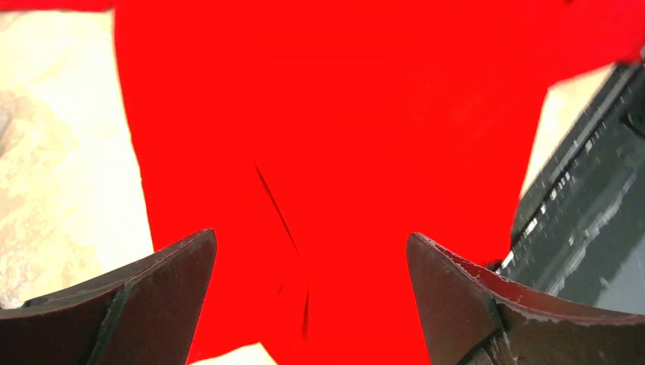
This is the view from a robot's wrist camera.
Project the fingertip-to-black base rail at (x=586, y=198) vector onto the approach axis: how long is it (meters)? 0.152
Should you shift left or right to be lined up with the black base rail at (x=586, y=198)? right
